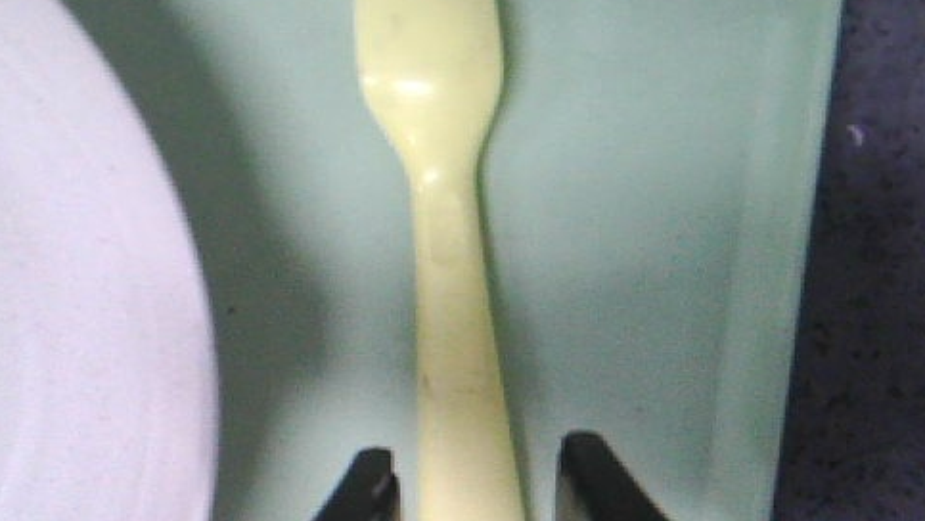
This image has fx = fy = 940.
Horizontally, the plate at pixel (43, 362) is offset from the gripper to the left.
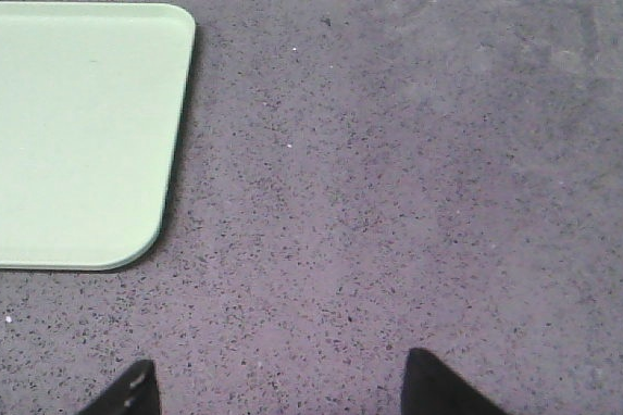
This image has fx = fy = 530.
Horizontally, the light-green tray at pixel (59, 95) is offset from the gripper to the left.
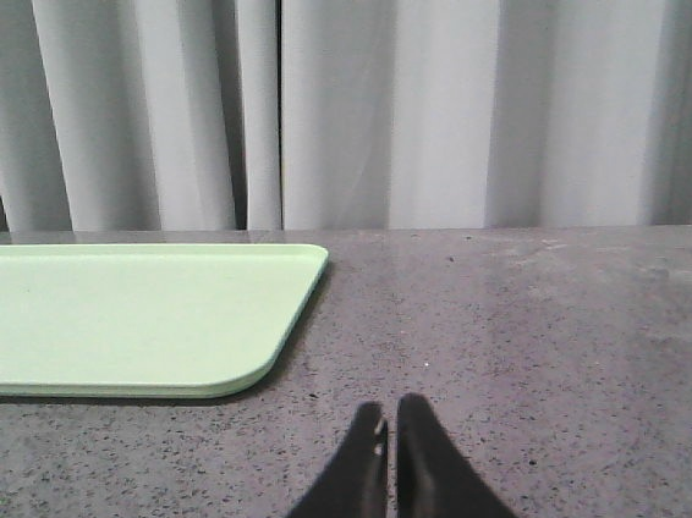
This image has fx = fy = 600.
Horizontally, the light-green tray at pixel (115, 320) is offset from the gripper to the left.
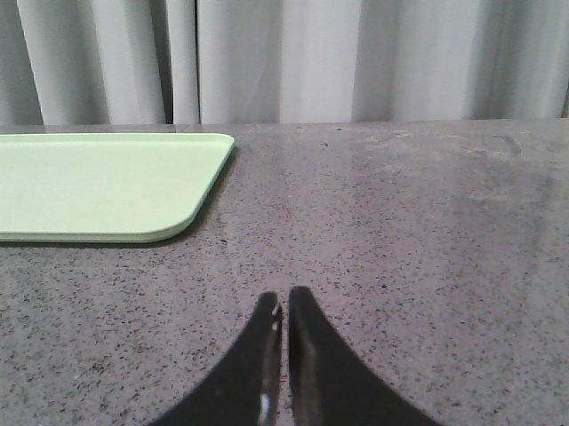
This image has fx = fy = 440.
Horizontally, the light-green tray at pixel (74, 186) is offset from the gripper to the left.
